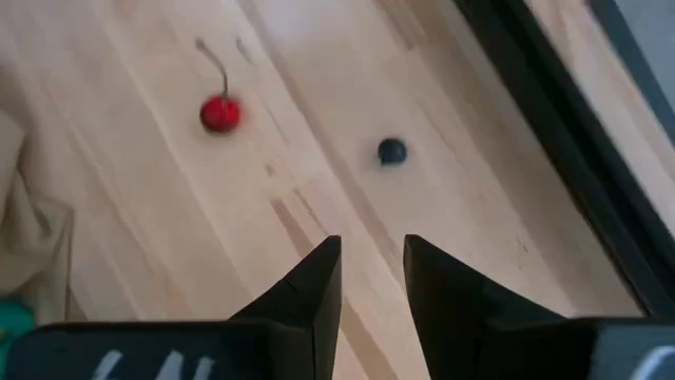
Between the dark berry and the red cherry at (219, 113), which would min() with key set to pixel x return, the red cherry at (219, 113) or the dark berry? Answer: the red cherry
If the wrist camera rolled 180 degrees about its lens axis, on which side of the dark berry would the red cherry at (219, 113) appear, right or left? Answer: right
